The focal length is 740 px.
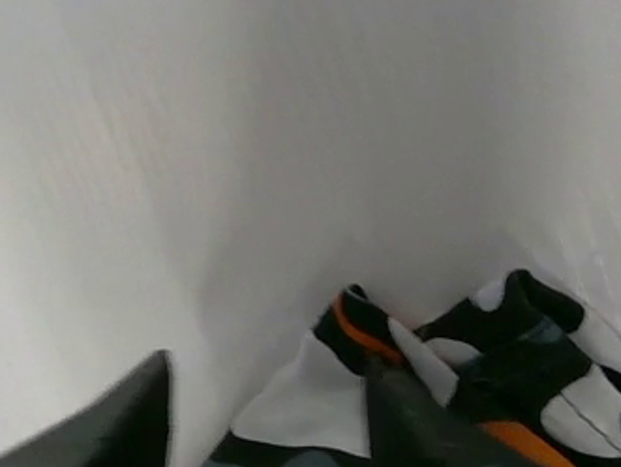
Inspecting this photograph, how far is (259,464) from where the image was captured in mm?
151

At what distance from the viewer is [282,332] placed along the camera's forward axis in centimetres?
15.4

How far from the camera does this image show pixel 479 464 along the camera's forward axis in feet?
0.296

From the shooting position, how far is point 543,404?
131 millimetres

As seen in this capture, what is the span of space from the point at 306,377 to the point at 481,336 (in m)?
0.036

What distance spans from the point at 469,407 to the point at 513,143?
0.154ft

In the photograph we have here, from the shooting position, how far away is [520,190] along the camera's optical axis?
13.0 centimetres

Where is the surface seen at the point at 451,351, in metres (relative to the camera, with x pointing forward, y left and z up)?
(0.134, -0.026, -0.021)

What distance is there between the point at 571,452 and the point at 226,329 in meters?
0.072

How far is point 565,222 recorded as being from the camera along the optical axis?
129 millimetres

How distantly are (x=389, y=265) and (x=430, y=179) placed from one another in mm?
18

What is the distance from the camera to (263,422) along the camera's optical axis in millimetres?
151

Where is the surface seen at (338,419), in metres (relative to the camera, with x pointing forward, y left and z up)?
(0.146, -0.006, -0.036)

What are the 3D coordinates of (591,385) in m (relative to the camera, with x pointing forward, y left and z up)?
(0.129, -0.049, -0.026)

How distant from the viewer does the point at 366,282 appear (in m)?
0.144

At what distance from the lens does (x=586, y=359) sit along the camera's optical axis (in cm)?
12.9
